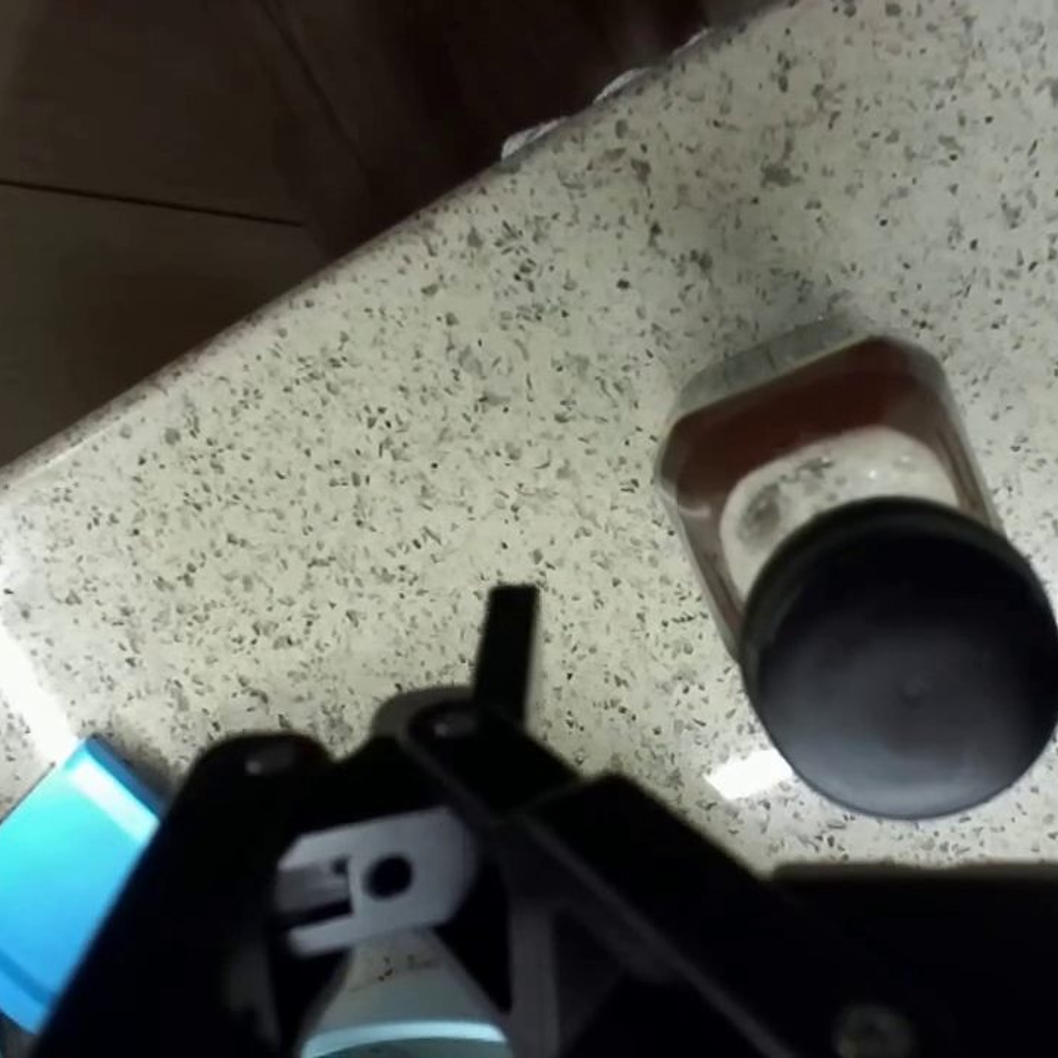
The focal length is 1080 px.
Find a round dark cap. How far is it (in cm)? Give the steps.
Location: (904, 644)
Opposite edges: (830, 511), (976, 803)
Size in pixels = sqrt((976 - 830)**2 + (803 - 511)**2) = 326 px
Actual size ~ 4.1 cm
Depth = focal length * actual size / size in pixels = 1080 * 4.1 / 326 = 13.6 cm
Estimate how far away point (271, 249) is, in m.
0.963
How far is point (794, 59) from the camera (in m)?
0.318
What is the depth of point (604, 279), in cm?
33.6
